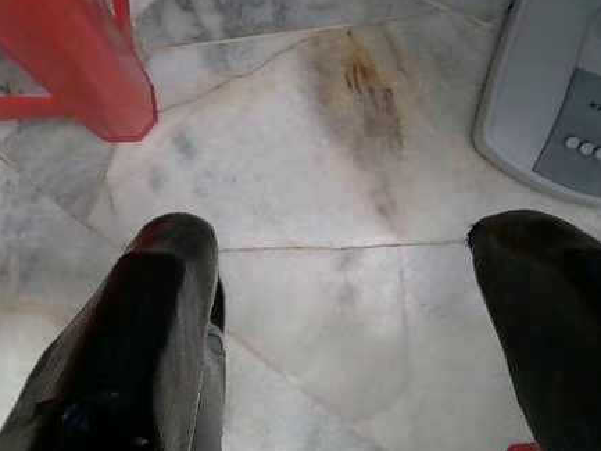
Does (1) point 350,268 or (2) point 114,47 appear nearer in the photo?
(2) point 114,47

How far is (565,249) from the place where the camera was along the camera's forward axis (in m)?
0.079

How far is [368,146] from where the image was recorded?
2.151ft

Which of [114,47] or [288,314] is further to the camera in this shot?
[288,314]

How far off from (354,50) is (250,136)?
160mm

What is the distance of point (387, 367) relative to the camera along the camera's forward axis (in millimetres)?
657

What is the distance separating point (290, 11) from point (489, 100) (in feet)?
0.813

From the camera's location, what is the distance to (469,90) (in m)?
0.673

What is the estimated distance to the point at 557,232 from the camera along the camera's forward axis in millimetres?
85

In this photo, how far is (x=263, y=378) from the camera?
633 millimetres

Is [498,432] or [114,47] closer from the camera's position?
[114,47]

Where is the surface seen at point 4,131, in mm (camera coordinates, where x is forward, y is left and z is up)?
(592, 327, 104)

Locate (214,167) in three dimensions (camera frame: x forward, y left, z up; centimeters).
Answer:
(62.7, 9.8, 6.6)

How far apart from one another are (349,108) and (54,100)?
12.90 inches

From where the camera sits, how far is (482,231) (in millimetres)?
99

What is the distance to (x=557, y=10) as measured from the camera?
638 millimetres

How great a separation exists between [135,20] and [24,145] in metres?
0.188

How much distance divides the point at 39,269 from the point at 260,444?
1.033ft

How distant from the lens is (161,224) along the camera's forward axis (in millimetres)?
94

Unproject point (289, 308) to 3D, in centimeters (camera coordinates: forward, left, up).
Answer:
(63.9, 1.3, -9.5)

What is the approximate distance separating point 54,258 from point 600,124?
623 millimetres
